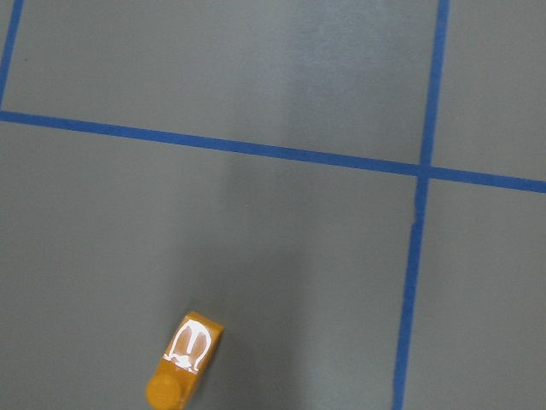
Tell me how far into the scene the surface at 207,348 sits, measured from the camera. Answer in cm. 30.9 cm
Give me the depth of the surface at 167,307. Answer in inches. 13.6 in
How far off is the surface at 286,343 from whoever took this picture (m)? 0.335 m
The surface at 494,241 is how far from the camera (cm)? 32.8 cm
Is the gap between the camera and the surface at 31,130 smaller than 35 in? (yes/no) yes
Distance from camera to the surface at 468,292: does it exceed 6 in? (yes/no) yes
